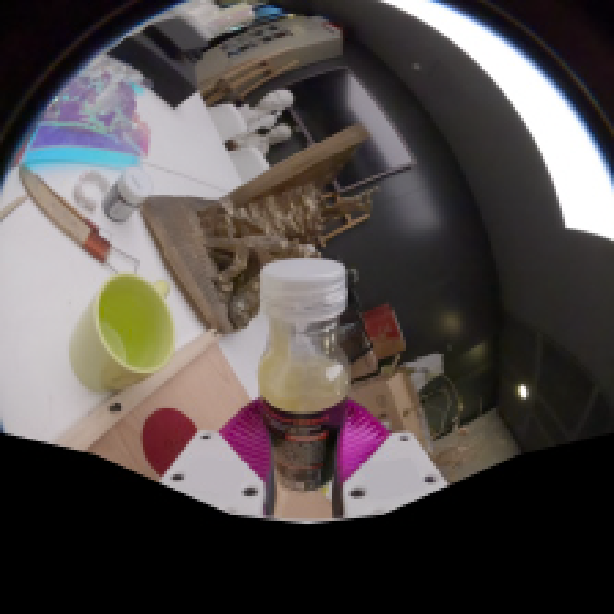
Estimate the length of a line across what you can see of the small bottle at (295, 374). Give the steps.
Actual size ≈ 4.1 cm
Edges: (259, 374), (349, 374)
Size in the image = 349 - 259 = 90 px
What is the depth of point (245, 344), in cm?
46.7
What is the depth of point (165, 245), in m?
0.298
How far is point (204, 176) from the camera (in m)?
0.568
